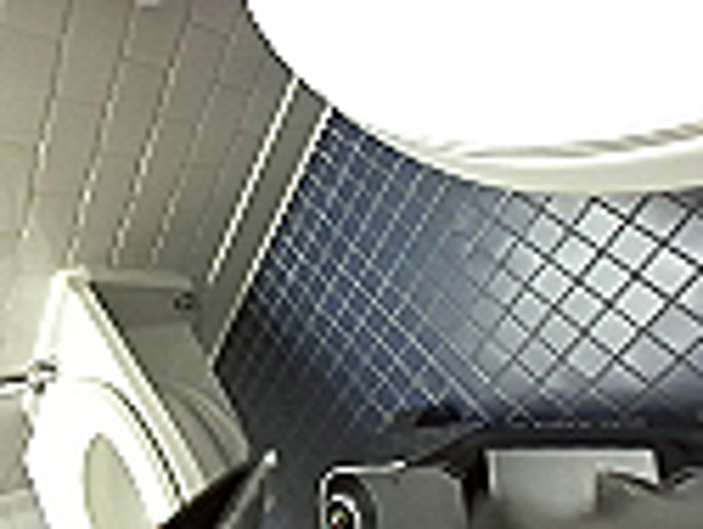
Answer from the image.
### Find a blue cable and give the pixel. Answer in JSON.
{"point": null}

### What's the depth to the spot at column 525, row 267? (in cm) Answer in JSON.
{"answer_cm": 74.4}

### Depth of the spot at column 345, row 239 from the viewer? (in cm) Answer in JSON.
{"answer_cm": 100.5}

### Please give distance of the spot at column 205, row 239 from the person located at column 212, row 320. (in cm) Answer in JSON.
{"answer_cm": null}

